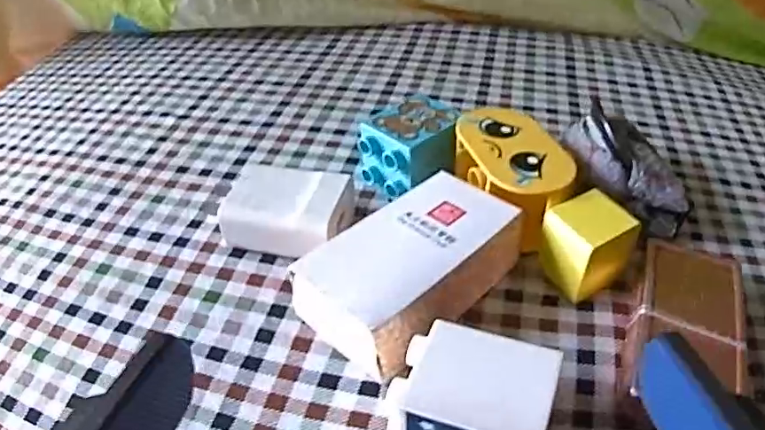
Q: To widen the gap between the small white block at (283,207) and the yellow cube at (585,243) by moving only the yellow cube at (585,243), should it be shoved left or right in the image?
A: Right.
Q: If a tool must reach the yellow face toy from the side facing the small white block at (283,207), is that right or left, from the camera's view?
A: Left.
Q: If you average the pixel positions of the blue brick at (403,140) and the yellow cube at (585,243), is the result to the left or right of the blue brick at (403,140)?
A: Right.
